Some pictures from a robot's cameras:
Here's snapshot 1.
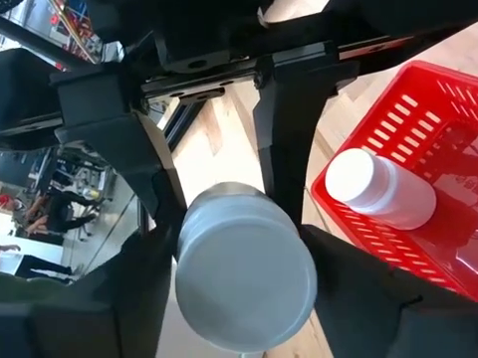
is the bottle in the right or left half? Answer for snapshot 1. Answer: right
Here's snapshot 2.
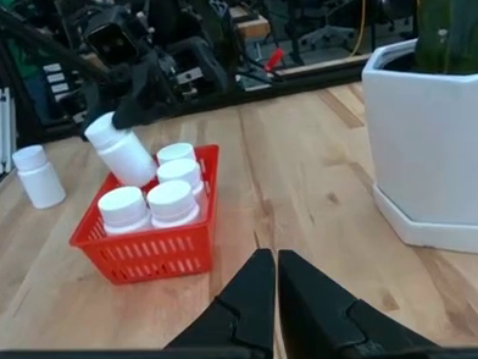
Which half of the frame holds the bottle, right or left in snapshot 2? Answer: left
